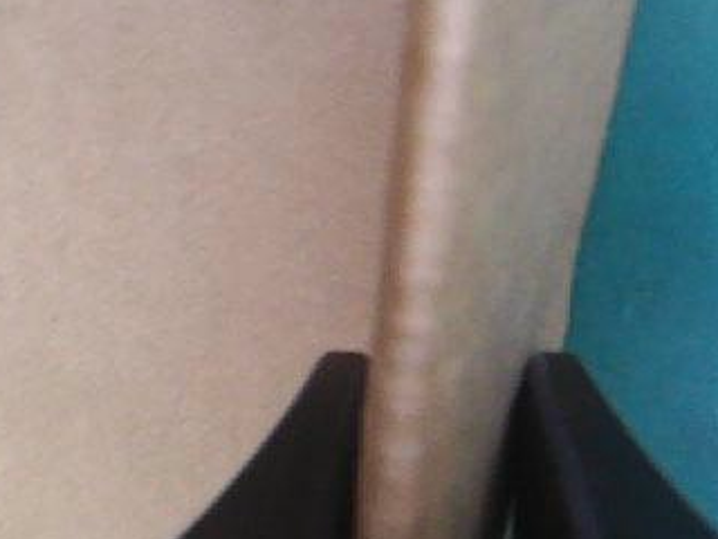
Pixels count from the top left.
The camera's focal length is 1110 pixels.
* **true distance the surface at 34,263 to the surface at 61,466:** 1.5 inches.
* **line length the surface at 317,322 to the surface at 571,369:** 2.9 inches.
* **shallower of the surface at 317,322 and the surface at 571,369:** The surface at 571,369.
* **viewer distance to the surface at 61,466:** 8.3 inches.
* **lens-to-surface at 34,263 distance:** 7.8 inches.
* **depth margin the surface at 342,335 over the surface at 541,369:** 2.7 inches.
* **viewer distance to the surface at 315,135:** 6.9 inches.
